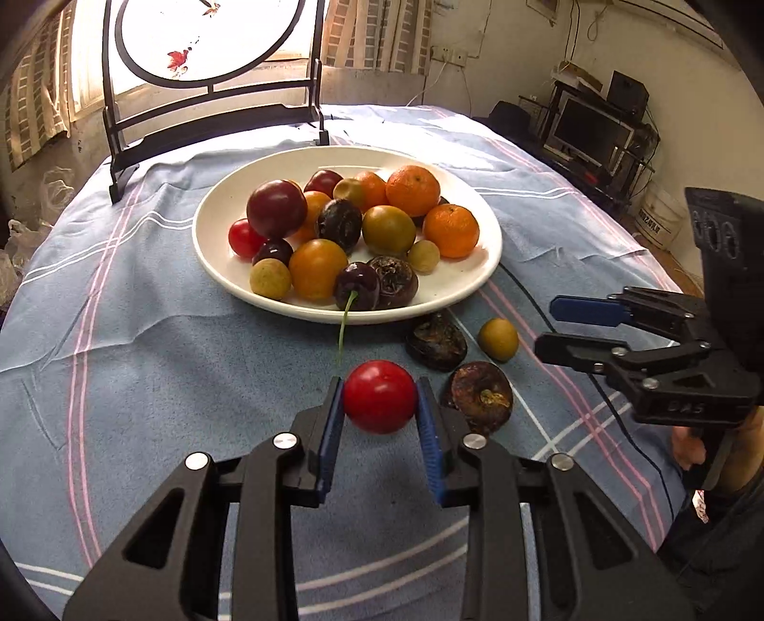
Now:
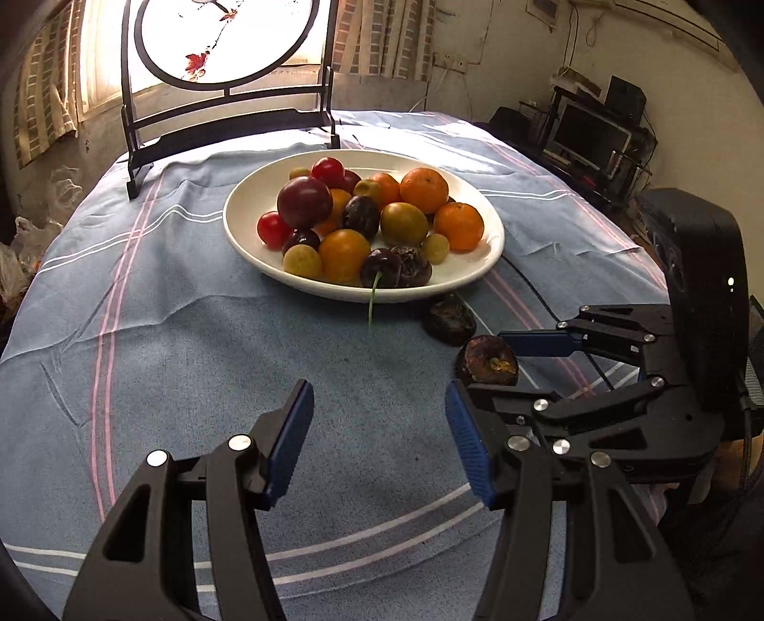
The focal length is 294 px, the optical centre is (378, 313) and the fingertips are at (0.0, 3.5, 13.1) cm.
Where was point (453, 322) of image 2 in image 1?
[440, 347]
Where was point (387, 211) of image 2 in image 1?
[370, 216]
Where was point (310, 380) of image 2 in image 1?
[277, 412]
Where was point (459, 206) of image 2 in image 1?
[451, 208]
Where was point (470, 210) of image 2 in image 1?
[463, 213]
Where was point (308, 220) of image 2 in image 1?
[280, 229]
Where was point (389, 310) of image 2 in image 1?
[368, 332]
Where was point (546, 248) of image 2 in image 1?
[547, 253]
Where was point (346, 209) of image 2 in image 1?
[322, 215]
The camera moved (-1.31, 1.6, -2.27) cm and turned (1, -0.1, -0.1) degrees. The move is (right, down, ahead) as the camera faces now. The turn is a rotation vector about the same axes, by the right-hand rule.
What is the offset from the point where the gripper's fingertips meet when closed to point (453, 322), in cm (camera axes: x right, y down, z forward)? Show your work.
Match in image 1: (440, 347)
Lens distortion: small
With the camera's turn undone = (440, 347) rotated by (-1, 0.1, 0.1) degrees = (441, 352)
Disparity in y = 352 - 322 = 30 px
Pixels from centre = 352 - 313 = 39 px
Depth = (focal length × move down - pixels from centre × move ahead) / disparity = (294 × 1.6 - 39 × (-2.27)) / 30 = (470.4 - (-88.53)) / 30 = 558.93 / 30 = 18.6 cm
Right of the camera = (x - centre x) × depth / focal length = (453 - 378) × 18.6 / 294 = 4.7 cm
Down from the camera = (y - centre y) × depth / focal length = (322 - 313) × 18.6 / 294 = 0.6 cm
Offset = (right, down, depth) - fingertips = (4.7, 0.6, 18.6) - (0.0, 3.5, 13.1) = (4.7, -2.9, 5.5) cm
Would closing now pinch that exact spot? no
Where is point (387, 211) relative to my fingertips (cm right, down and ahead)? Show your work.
Match in image 1: (370, 216)
Lens distortion: too large to triangulate
Depth by eye ≈ 22.6 cm
Right of the camera ≈ 0.7 cm
Down from the camera ≈ -8.2 cm
Offset = (right, down, depth) - fingertips = (0.7, -8.2, 22.6) - (0.0, 3.5, 13.1) = (0.7, -11.7, 9.5) cm
Would closing now pinch that exact spot? no
